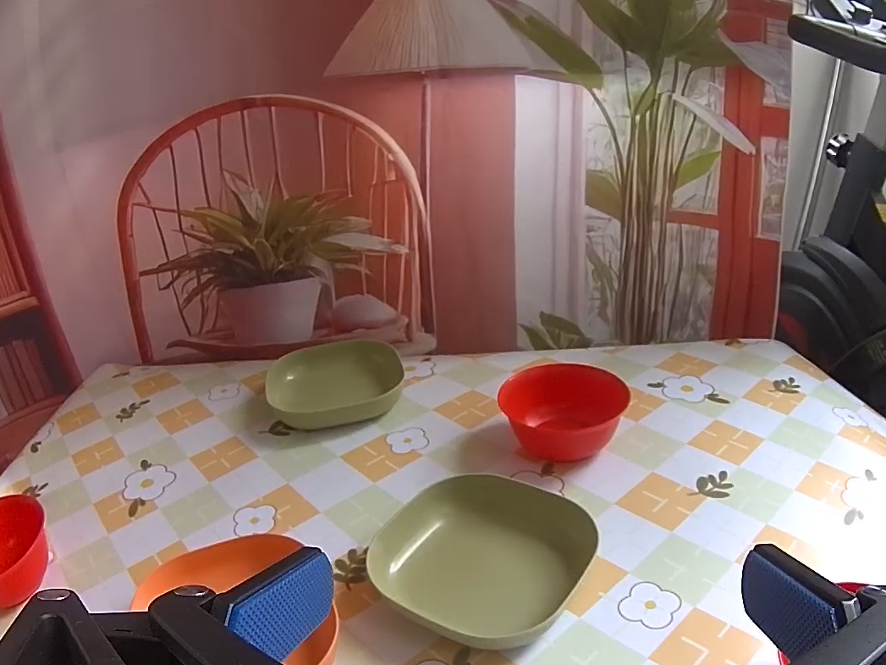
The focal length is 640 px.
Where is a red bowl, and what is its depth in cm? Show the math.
Location: (564, 412)
Edges: (503, 412), (624, 412)
Apparent size = 624 - 503 = 121 px
True size ≈ 10.9 cm
Distance = focal length * true size / apparent size = 640 * 10.9 / 121 = 57.7 cm
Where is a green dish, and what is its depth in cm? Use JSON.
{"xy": [483, 561], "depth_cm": 45.8}
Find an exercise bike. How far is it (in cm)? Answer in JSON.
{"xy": [855, 313], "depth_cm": 85.9}
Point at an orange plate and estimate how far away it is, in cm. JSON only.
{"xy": [220, 565], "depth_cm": 41.6}
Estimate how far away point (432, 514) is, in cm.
48.2
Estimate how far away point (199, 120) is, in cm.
61.6
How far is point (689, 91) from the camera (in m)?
0.745
